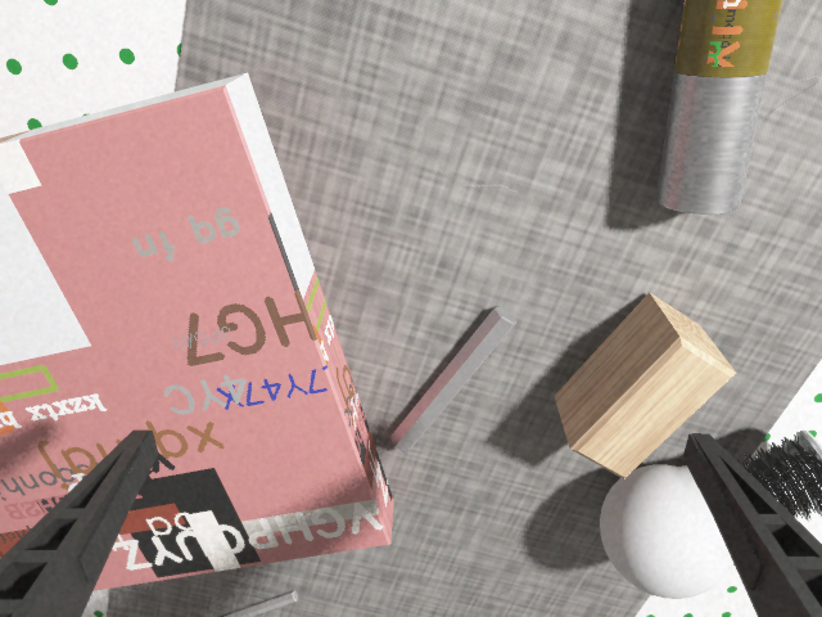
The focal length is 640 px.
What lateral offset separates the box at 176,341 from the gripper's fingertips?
2.7 inches to the left
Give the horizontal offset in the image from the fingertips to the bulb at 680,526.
3.1 inches to the right
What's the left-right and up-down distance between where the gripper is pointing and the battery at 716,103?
2.7 inches to the right, 2.1 inches up
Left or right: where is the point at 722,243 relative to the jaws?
right
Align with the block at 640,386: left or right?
right
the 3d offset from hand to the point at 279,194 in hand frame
1.5 inches to the left, 1.1 inches up, 2.7 inches forward
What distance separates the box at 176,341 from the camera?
approximately 7.2 inches
